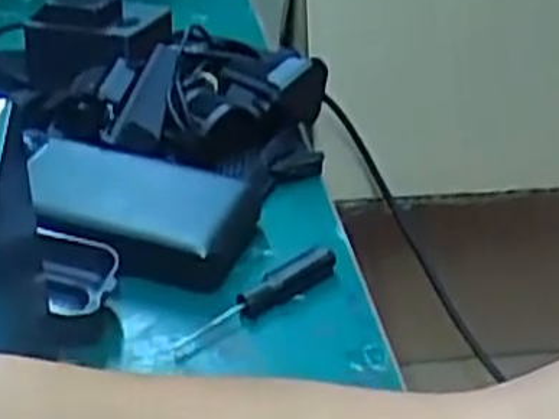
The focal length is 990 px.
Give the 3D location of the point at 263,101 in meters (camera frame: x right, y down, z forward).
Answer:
(-0.010, -0.065, 0.599)

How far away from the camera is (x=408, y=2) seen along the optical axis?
799 mm

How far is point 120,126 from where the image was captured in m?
0.557

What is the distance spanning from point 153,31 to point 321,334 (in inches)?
10.62

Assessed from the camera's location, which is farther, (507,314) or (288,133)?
(507,314)

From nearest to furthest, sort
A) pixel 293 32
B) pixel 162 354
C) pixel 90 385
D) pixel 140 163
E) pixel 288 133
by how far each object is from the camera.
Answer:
pixel 90 385, pixel 162 354, pixel 140 163, pixel 288 133, pixel 293 32

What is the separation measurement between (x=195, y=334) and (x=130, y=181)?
0.314ft

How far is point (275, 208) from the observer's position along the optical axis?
1.852 ft

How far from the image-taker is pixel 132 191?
51.7 cm

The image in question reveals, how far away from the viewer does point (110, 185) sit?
52.9cm

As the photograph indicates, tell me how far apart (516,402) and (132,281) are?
10.10 inches

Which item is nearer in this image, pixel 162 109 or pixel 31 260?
pixel 31 260

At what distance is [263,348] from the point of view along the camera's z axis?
1.574 ft

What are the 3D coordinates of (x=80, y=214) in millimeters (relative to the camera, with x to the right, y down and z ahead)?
(-103, 3, 510)

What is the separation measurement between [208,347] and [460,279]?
1.348 feet

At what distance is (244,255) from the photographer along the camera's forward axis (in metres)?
0.526

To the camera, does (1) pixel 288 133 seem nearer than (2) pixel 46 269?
No

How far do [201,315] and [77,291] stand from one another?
0.064m

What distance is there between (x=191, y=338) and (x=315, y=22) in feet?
1.204

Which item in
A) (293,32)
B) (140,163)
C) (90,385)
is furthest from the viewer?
(293,32)

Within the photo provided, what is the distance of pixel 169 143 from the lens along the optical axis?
0.580 m

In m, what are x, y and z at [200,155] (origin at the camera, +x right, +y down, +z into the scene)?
(-0.048, -0.033, 0.593)

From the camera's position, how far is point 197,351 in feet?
1.562
